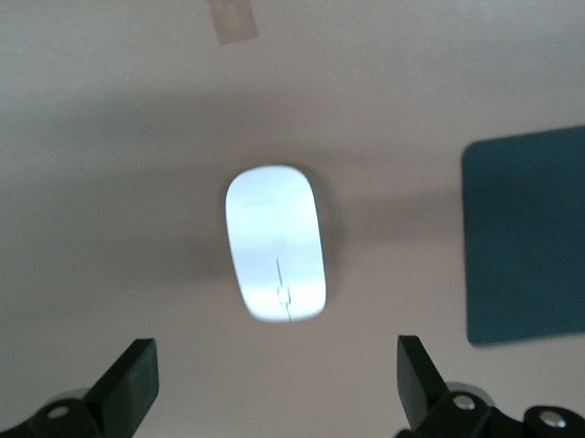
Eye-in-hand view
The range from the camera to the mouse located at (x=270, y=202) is 25.8 cm.
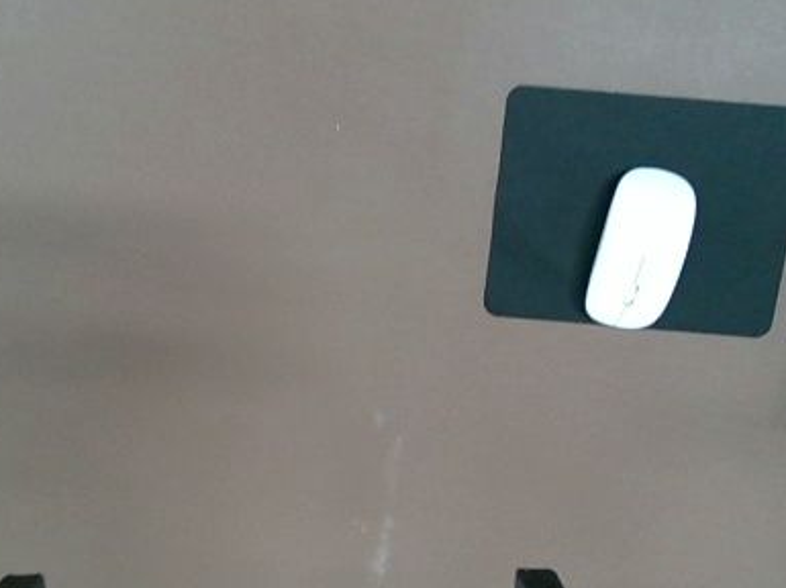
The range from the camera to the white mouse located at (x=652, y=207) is 53.0 cm.
